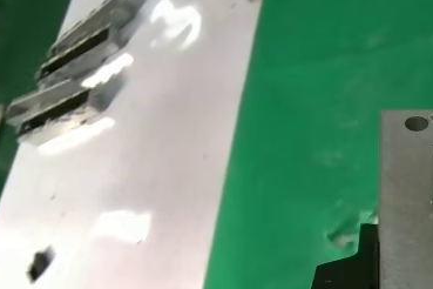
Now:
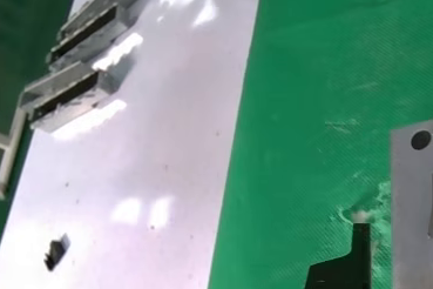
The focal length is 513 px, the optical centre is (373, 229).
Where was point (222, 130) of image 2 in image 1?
[210, 153]
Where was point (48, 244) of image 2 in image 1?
[32, 256]
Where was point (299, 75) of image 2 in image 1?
[290, 111]
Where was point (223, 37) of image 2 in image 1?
[216, 65]
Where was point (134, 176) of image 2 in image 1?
[122, 192]
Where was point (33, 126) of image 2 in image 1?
[18, 138]
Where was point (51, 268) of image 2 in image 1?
[33, 279]
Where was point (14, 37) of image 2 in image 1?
out of view
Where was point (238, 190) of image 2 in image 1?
[231, 213]
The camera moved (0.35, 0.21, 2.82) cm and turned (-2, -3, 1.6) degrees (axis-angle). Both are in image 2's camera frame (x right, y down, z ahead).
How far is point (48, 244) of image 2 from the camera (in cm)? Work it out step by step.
Match in image 1: (32, 256)
Lens distortion: small
With the camera's turn undone = (32, 256) rotated by (2, 3, -1.6) degrees = (71, 246)
Shift in x = 71 − 48 = 23 px
Pixels from centre = 71 − 373 = -302 px
Depth = (focal length × move right − pixels from centre × move ahead) / shift = (513 × 0.35 − (-302) × 2.82) / 23 = (179.55 − (-851.64)) / 23 = 1031.19 / 23 = 44.8 cm
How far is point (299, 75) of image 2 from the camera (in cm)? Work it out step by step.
Match in image 1: (290, 111)
Lens distortion: small
With the camera's turn undone = (290, 111) rotated by (2, 3, -1.6) degrees = (313, 95)
Shift in y = 95 − 75 = 20 px
Pixels from centre = 95 − 229 = -134 px
Depth = (focal length × move down − pixels from centre × move ahead) / shift = (513 × 0.21 − (-134) × 2.82) / 20 = (107.73 − (-377.88)) / 20 = 485.61 / 20 = 24.3 cm
